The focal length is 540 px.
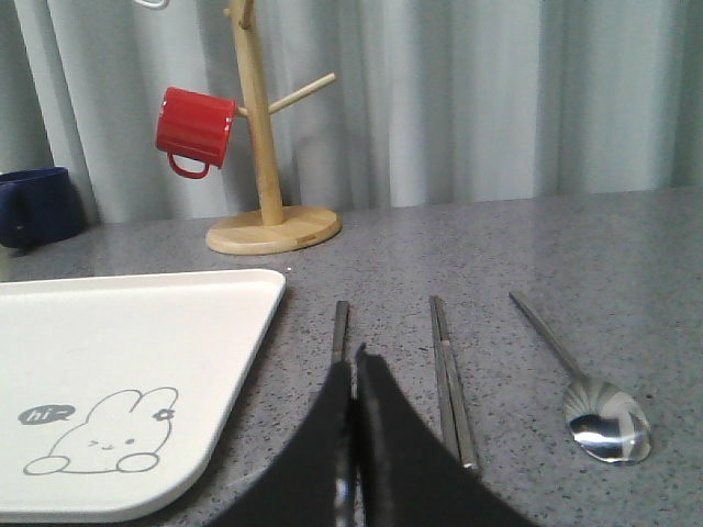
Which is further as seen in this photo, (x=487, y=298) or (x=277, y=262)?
(x=277, y=262)

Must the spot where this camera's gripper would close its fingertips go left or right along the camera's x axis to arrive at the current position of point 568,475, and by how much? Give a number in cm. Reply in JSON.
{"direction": "right", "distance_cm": 9.3}

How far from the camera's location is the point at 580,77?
0.620 m

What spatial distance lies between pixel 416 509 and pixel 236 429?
239 mm

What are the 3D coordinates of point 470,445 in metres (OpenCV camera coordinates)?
(0.058, 0.092, 0.258)

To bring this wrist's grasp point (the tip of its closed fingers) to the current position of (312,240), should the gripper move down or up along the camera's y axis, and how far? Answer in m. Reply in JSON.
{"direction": "up", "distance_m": 0.042}

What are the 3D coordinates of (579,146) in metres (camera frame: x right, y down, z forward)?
(0.275, -0.124, 0.646)

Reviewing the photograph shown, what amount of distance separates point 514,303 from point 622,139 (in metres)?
0.350

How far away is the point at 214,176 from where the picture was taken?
2.256 feet

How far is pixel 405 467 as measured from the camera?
73mm

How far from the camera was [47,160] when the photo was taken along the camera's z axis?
741 millimetres

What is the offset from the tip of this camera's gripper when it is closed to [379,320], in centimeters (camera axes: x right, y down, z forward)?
(2.0, 1.8, 27.2)

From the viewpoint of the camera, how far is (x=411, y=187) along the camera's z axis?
0.665 metres

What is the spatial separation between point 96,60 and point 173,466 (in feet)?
1.823

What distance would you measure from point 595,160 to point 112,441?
591 mm

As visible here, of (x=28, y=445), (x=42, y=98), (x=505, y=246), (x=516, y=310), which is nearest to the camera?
(x=28, y=445)

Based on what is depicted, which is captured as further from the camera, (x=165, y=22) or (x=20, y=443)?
(x=165, y=22)

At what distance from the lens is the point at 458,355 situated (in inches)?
13.19

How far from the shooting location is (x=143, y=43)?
2.115 ft

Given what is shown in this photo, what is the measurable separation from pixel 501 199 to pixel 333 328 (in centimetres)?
36.7

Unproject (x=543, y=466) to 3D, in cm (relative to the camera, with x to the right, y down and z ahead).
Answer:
(8.7, 9.6, 24.3)

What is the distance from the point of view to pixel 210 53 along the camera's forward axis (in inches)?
24.87

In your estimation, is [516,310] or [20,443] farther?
[516,310]

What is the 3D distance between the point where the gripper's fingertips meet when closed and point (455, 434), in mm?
168

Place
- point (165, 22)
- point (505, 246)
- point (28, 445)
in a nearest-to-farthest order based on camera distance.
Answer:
point (28, 445)
point (505, 246)
point (165, 22)

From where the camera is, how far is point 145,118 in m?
0.687
